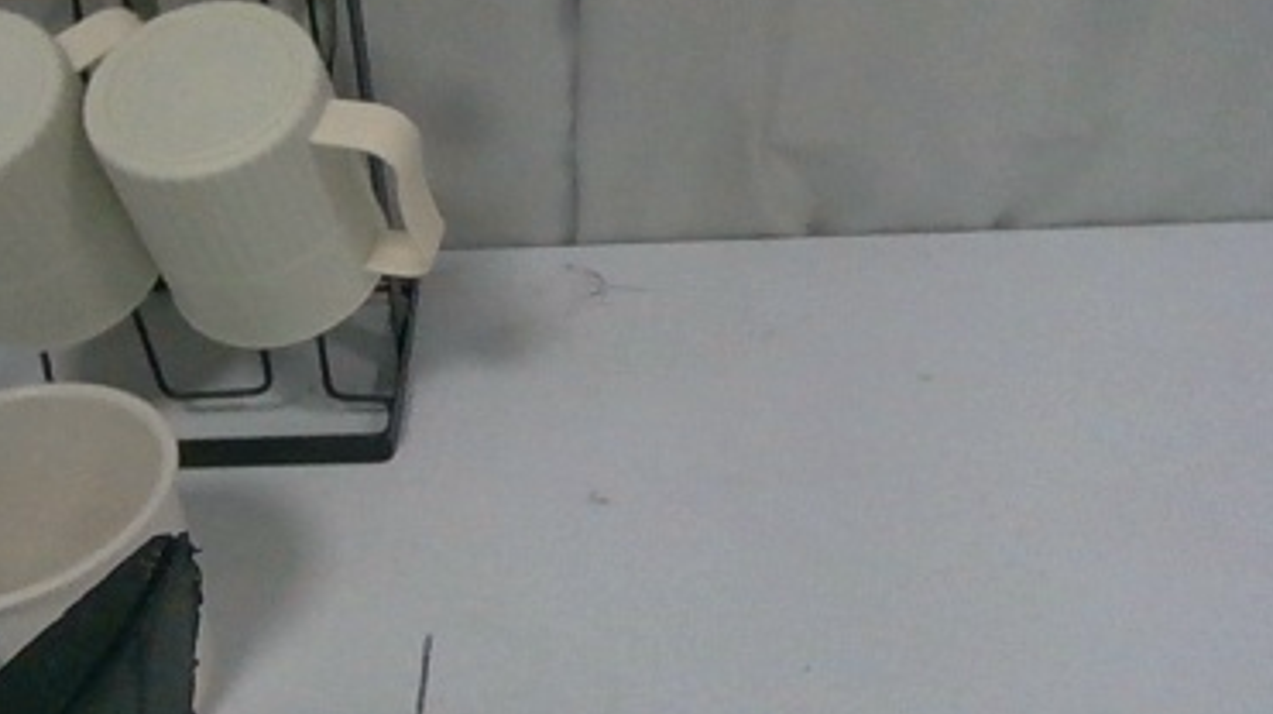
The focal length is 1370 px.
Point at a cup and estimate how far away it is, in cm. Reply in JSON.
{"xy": [224, 135], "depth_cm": 40.9}
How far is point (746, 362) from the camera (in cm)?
56.0
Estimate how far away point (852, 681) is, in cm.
41.7
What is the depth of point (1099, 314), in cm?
58.4
